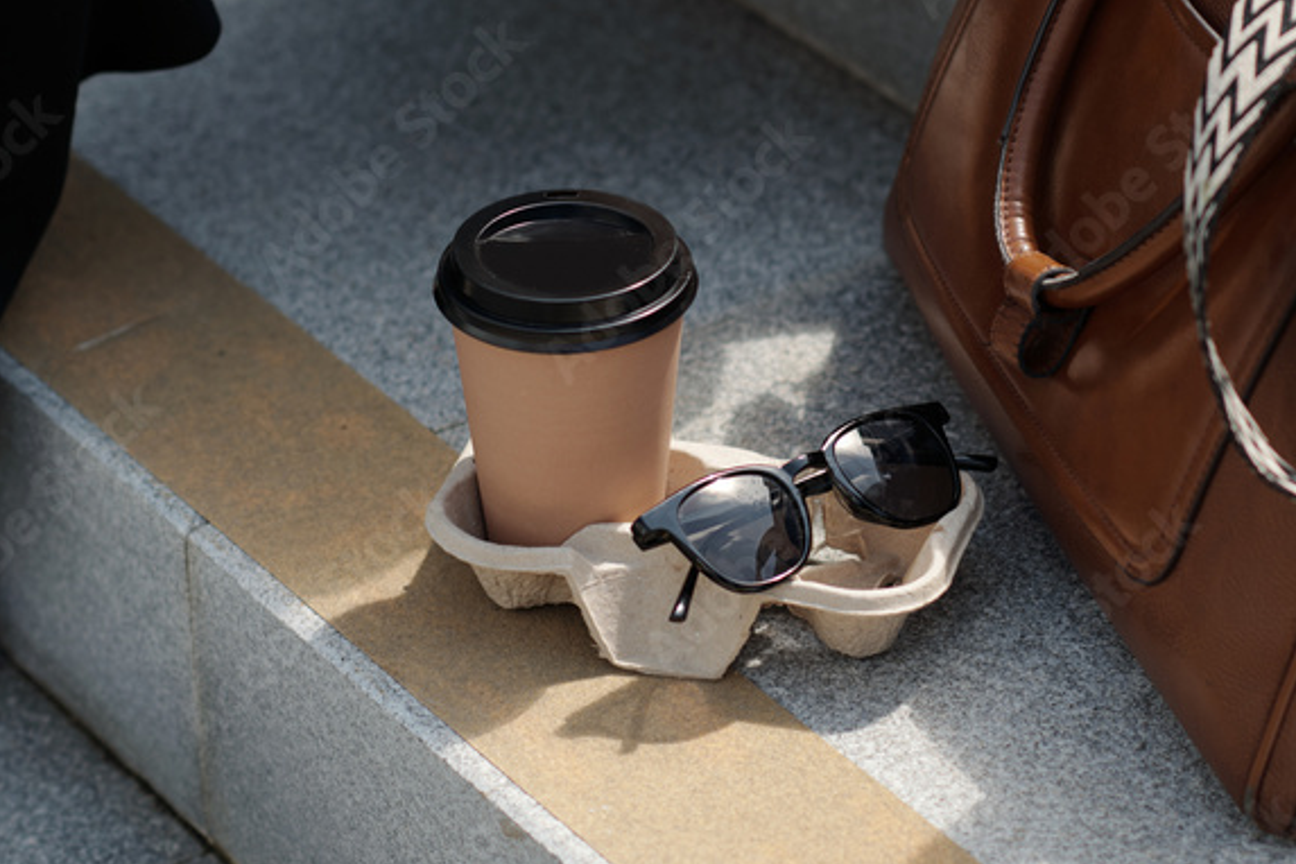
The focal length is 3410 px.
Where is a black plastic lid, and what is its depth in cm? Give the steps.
Pixel: (564, 272)
Endpoints: (435, 277), (693, 270)
Apparent size = √((693 − 435)² + (277 − 270)²) = 258 px
True size ≈ 8.9 cm
Distance from the camera = focal length × true size ÷ apparent size = 3410 × 8.9 ÷ 258 = 117.6 cm
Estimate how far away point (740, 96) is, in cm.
156.6
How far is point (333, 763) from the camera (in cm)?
124.0
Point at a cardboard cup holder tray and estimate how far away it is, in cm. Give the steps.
Pixel: (720, 618)
Endpoints: (435, 541), (951, 582)
Apparent size = √((951 − 435)² + (582 − 541)²) = 518 px
True size ≈ 18.3 cm
Distance from the camera = focal length × true size ÷ apparent size = 3410 × 18.3 ÷ 518 = 120.5 cm
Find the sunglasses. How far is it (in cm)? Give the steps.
Pixel: (779, 498)
Endpoints: (643, 548), (991, 458)
Apparent size = √((991 − 643)² + (548 − 458)²) = 359 px
True size ≈ 12.8 cm
Distance from the camera = focal length × true size ÷ apparent size = 3410 × 12.8 ÷ 359 = 121.6 cm
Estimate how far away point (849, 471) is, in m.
1.221
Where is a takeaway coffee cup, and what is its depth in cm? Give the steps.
Pixel: (566, 358)
Endpoints: (562, 539), (566, 191)
Apparent size = √((566 − 562)² + (539 − 191)²) = 348 px
True size ≈ 12.1 cm
Distance from the camera = focal length × true size ÷ apparent size = 3410 × 12.1 ÷ 348 = 118.6 cm
